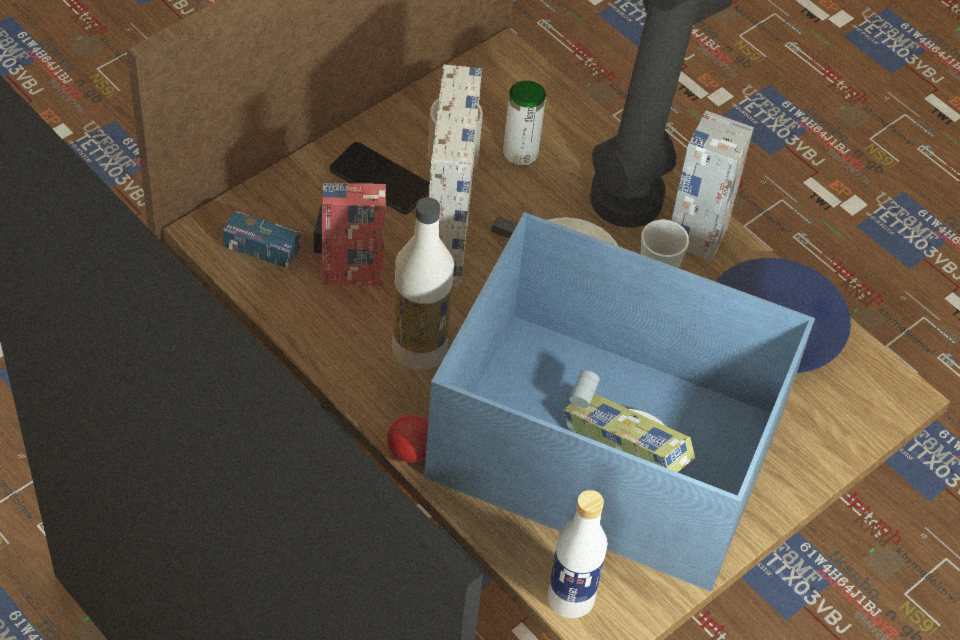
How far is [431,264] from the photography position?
246.0cm

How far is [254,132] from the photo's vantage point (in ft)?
9.033

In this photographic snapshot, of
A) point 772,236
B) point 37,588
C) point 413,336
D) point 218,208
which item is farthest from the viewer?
point 772,236

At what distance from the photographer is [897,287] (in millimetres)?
3687

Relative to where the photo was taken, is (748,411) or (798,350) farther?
(748,411)

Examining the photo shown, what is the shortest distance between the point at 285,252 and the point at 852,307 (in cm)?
137.7

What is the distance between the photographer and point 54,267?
7.501 ft

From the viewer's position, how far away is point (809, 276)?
107.88 inches

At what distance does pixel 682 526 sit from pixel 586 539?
0.146 metres

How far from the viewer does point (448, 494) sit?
8.225 feet

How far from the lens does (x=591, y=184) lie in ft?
9.330

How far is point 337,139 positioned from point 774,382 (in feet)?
2.506

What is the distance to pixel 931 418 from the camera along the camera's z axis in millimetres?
2638

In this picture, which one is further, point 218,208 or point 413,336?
point 218,208

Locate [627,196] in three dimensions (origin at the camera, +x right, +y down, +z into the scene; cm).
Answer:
(21.3, -17.8, 277.3)

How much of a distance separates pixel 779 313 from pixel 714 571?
338mm

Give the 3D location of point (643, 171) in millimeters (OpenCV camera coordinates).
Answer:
(231, -210, 2717)

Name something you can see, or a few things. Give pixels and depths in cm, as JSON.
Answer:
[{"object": "box", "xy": [455, 157], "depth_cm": 250.6}]
